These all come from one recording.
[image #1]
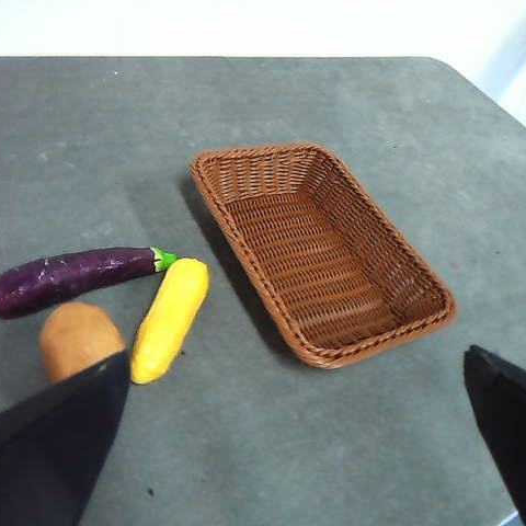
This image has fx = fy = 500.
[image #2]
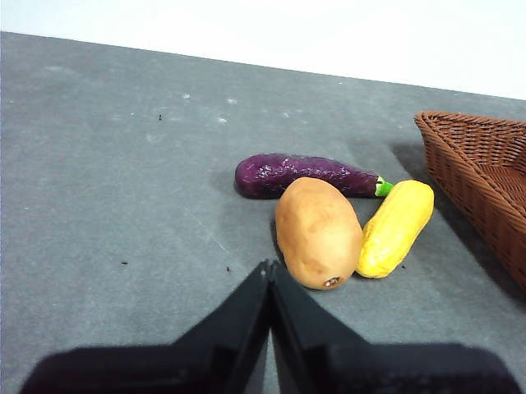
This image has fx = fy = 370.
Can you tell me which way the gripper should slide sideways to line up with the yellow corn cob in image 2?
Right.

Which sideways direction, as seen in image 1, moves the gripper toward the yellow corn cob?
Left.

